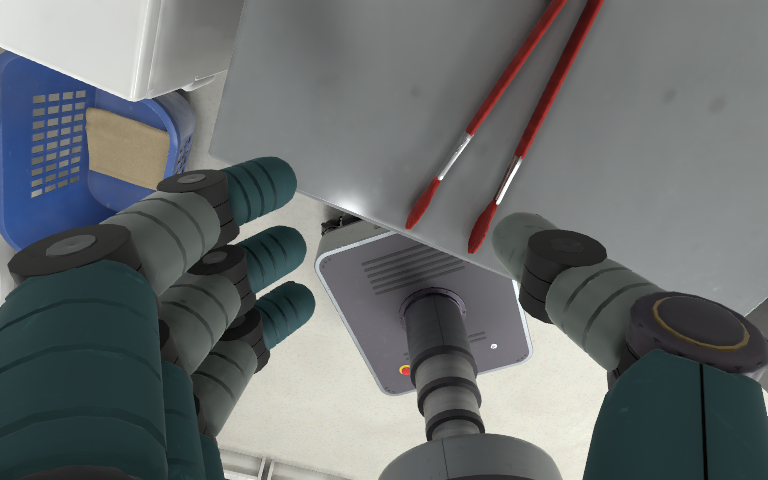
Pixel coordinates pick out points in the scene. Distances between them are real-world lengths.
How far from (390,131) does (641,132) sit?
0.22 m

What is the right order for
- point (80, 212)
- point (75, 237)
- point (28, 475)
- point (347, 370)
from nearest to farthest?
1. point (28, 475)
2. point (75, 237)
3. point (80, 212)
4. point (347, 370)

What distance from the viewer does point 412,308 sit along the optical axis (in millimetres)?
1111

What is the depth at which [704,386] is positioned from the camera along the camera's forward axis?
96 millimetres

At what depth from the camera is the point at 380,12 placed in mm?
283

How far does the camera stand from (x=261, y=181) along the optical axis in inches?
6.53

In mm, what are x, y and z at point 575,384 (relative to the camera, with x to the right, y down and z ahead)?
(875, 661, 1754)

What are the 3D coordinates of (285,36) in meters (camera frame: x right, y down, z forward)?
(-0.074, -0.153, 0.289)

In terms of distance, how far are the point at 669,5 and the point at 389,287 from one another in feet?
2.98

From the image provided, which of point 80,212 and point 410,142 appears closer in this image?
point 410,142

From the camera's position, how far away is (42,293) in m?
0.09

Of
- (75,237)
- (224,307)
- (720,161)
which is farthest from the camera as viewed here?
(720,161)

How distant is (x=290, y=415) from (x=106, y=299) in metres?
1.96

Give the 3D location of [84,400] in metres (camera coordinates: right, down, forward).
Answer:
(-0.048, 0.026, 0.061)

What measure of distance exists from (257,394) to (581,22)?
184.9cm

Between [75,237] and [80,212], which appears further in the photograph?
[80,212]

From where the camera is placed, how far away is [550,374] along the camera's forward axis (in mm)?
1718

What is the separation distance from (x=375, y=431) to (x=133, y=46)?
6.396 ft

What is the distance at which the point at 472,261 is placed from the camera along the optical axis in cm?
39.4

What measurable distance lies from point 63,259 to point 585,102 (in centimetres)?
35.2

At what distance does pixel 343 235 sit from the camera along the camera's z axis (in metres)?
1.10

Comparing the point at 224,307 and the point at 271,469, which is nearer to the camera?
the point at 224,307

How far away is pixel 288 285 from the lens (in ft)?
0.70
